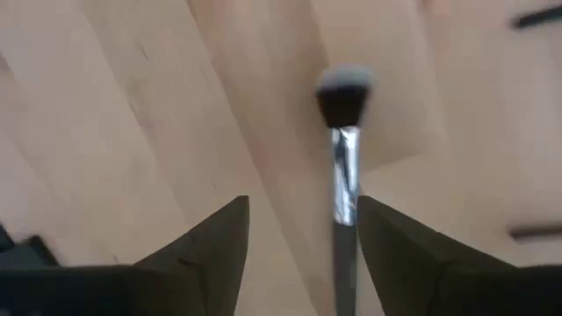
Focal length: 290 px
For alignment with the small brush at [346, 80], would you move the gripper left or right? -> Right.
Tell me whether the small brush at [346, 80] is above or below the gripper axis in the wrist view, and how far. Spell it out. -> Up two inches.
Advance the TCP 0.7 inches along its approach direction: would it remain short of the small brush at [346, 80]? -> Yes.
